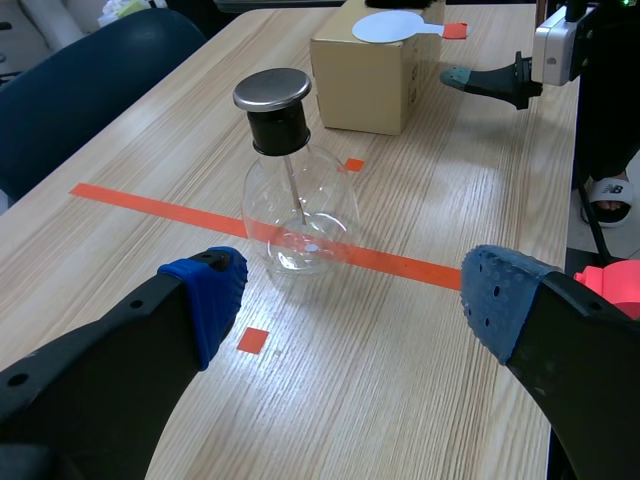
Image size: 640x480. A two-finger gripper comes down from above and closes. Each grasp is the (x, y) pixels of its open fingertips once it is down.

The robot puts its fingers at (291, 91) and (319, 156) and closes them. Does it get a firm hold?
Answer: Yes

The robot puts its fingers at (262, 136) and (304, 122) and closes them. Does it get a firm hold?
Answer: No

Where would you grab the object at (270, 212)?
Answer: [[223, 149], [341, 109]]

